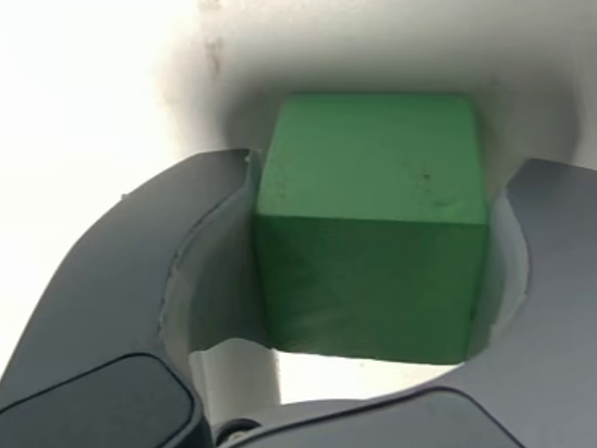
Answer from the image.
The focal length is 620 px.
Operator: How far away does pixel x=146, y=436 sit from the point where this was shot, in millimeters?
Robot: Depth: 66 millimeters.
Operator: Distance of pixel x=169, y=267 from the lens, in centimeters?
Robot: Its depth is about 8.6 centimeters.
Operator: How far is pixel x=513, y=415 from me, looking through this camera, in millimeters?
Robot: About 61 millimeters from the camera.
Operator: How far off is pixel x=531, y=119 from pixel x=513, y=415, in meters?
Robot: About 0.086 meters apart.
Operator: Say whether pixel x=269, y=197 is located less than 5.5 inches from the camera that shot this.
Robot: yep
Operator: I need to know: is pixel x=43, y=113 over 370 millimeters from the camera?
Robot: nope
